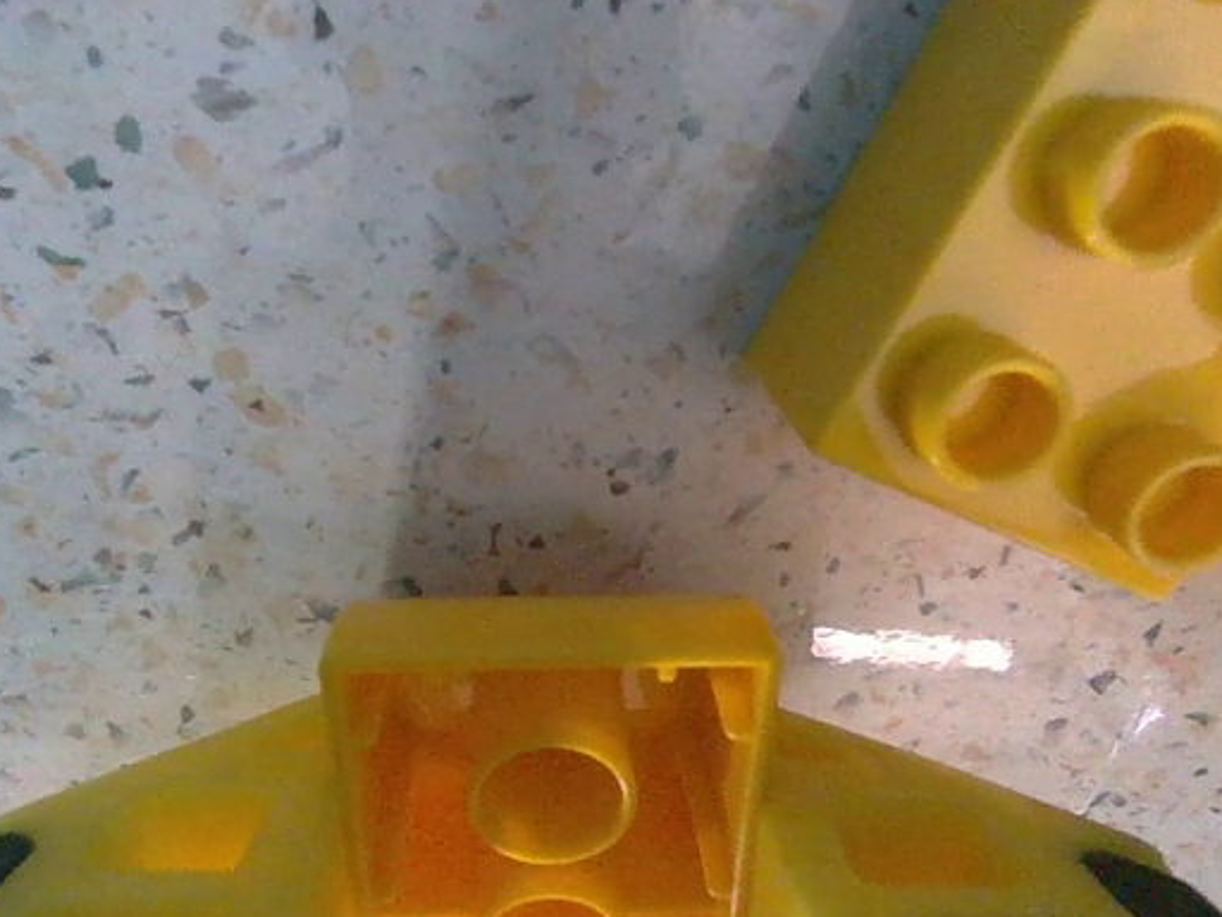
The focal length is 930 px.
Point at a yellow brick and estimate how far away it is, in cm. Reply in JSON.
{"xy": [552, 779], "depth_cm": 7.7}
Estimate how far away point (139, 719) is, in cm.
9.2
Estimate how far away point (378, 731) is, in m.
0.071
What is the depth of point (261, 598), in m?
0.087
